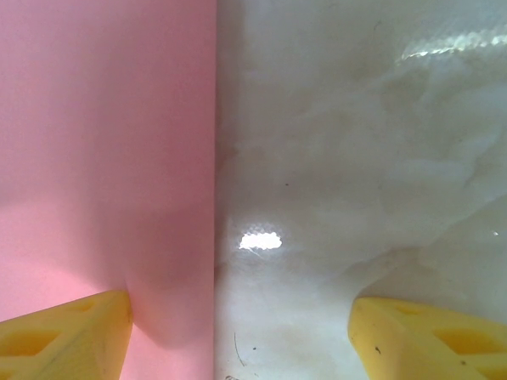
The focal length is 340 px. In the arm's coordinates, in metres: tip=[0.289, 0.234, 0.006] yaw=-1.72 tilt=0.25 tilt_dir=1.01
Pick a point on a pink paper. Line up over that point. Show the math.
Pink paper: pixel (94, 63)
Going straight down, the gripper lands at: (248, 300)
Offset right in the image: about -0.034 m
Offset up in the image: about 0.065 m
Image right, in the arm's axes = (cos(yaw), sin(yaw)) = (cos(-1.72), sin(-1.72)) = (-0.149, -0.989)
Image up, in the arm's axes = (-sin(yaw), cos(yaw)) = (0.989, -0.149)
Move = offset right * image right + offset up * image up = -0.034 * (-0.149, -0.989) + 0.065 * (0.989, -0.149) = (0.069, 0.024) m
Goal = tip + move = (0.289, 0.234) + (0.069, 0.024) = (0.358, 0.258) m
Distance to move = sqrt(0.069^2 + 0.024^2) = 0.073 m
Lined up before the move (within 0.02 m)? 0.073 >= 0.02, so no
